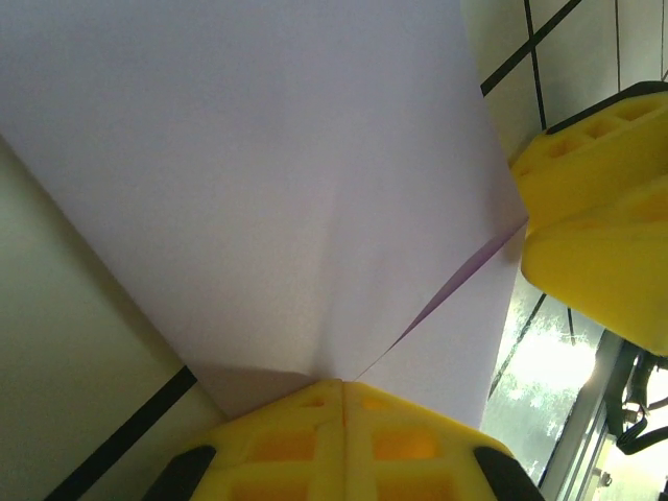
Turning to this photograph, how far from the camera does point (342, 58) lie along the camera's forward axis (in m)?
0.085

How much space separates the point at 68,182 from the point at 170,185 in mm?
14

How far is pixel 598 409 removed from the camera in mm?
285

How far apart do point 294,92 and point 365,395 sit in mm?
61

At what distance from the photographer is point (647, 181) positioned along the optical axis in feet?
0.417

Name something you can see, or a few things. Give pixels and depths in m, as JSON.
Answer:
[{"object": "paper", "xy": [271, 188], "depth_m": 0.077}]

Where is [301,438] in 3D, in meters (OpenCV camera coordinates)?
(-0.005, 0.032, 0.071)

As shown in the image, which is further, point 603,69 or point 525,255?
point 603,69

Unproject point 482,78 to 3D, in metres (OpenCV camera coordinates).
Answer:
(0.046, -0.053, 0.124)

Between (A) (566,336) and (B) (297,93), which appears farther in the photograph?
(A) (566,336)

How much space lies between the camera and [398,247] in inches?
4.11

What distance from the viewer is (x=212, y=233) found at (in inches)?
2.75

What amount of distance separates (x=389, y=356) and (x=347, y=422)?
3.8 centimetres

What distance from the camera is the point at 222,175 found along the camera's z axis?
0.070 metres

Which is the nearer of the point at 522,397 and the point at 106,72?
the point at 106,72

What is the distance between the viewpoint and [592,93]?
19.4cm

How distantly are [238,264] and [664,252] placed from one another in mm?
88

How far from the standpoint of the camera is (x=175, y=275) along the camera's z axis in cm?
6.6
